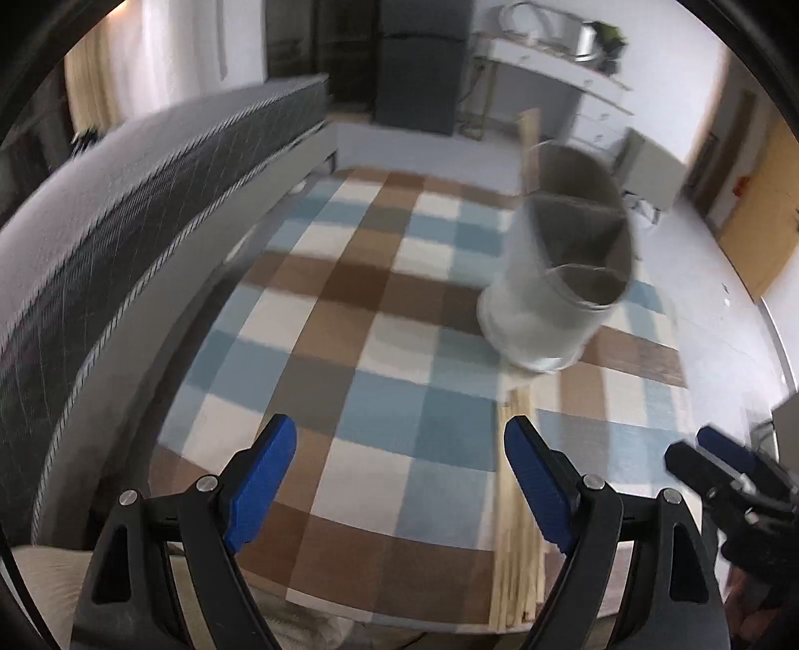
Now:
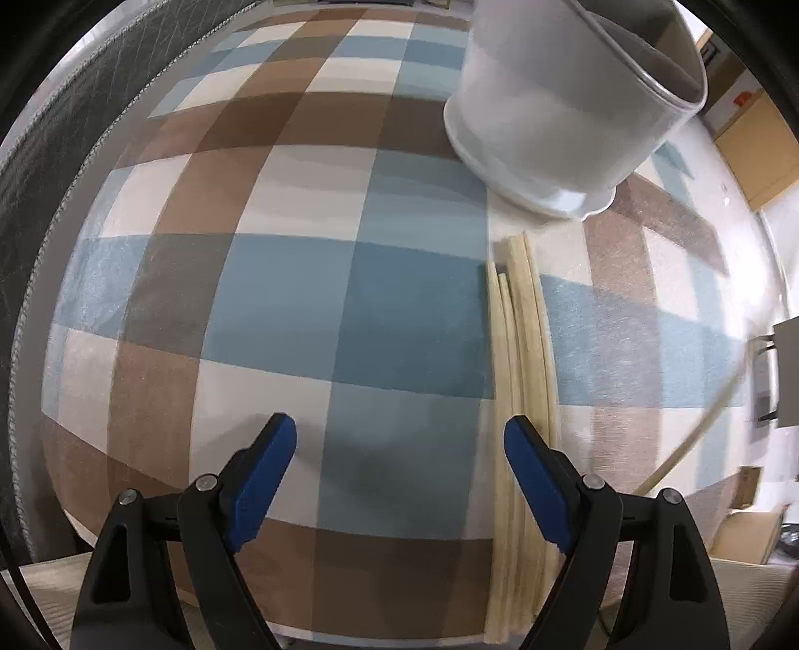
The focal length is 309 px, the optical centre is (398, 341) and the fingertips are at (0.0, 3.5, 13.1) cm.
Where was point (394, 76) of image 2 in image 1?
[447, 263]
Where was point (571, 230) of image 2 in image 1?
[548, 378]
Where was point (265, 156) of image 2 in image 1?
[371, 319]
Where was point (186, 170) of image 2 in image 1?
[313, 312]
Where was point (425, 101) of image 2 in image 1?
[467, 287]
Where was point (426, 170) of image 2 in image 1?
[467, 344]
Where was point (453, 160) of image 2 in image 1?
[482, 337]
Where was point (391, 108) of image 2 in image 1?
[446, 293]
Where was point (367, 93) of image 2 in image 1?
[431, 279]
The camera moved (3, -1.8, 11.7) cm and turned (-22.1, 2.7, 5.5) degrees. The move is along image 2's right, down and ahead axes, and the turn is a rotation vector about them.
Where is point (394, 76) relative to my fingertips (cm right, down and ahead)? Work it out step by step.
Same point in image 1: (447, 263)
Lens distortion: too large to triangulate
Depth by eye: about 16.6 cm
Right of the camera: about -0.3 cm
Down from the camera: about -19.7 cm
From the fingertips = (right, down, depth) - fingertips = (-0.3, -19.7, 16.6) - (0.0, 3.5, 13.1) = (-0.3, -23.2, 3.5) cm
Is that point where the fingertips would close? no
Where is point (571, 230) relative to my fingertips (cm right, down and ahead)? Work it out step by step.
Same point in image 1: (548, 378)
Lens distortion: too large to triangulate
Depth by eye: about 14.7 cm
Right of the camera: about 9.8 cm
Down from the camera: about -6.3 cm
From the fingertips = (right, down, depth) - fingertips = (9.8, -6.3, 14.7) - (0.0, 3.5, 13.1) = (9.8, -9.8, 1.6) cm
Is that point where the fingertips would close? no
